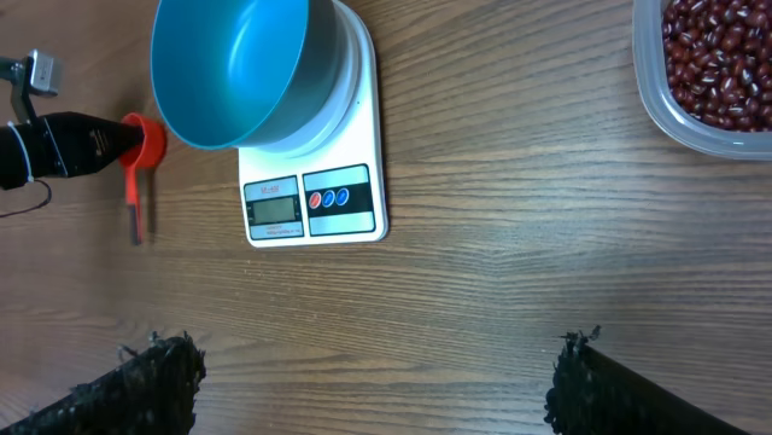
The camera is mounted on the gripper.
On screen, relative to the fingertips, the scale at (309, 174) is higher.
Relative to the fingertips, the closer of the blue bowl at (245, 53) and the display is the display.
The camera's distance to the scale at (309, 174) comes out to 340 mm.
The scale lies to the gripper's left.
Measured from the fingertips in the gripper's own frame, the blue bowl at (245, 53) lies 125 mm to the left, 58 mm up and 306 mm forward.
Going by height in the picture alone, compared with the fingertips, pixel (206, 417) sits lower.
